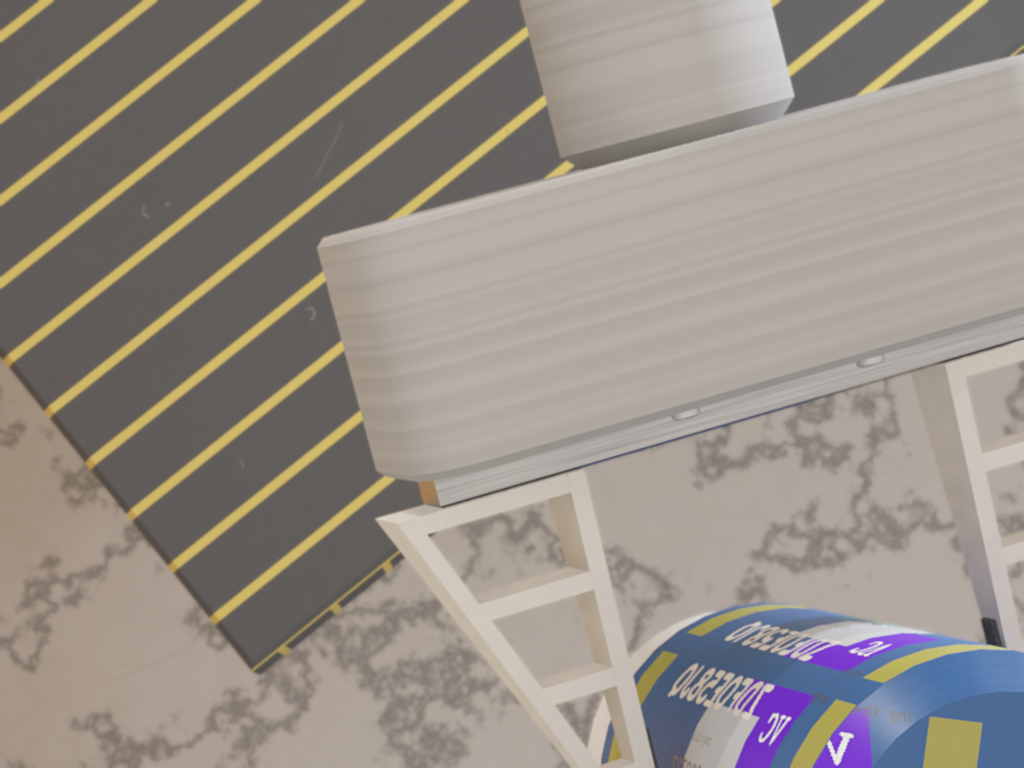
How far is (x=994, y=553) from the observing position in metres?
0.55

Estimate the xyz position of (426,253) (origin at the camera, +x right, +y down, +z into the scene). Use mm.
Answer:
(-14, -21, 507)

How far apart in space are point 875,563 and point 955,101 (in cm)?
112.3

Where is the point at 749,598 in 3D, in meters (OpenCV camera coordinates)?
(0.124, 0.112, 1.636)

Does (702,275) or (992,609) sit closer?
(702,275)

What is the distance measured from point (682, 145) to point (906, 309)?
0.155 ft

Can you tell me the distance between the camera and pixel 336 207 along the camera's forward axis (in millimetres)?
858

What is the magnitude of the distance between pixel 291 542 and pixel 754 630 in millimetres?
301

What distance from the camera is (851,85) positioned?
861 millimetres

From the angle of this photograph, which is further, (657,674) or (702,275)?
(657,674)

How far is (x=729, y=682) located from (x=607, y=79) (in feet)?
0.35

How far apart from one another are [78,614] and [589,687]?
1.13 meters

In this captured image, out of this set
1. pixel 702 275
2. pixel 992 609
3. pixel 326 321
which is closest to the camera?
pixel 702 275

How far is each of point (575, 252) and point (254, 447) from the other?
1.141 ft

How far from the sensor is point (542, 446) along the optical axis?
512mm

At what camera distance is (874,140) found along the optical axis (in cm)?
52.6

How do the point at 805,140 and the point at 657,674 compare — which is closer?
the point at 805,140

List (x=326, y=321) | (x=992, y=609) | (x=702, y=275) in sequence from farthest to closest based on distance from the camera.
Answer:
1. (x=326, y=321)
2. (x=992, y=609)
3. (x=702, y=275)

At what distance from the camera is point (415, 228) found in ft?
1.66

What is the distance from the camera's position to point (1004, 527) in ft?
5.38

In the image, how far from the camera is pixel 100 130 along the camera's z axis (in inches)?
33.88

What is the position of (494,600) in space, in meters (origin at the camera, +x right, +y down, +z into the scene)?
(-0.003, 0.036, 0.528)

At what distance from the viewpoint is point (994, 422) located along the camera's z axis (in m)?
1.65
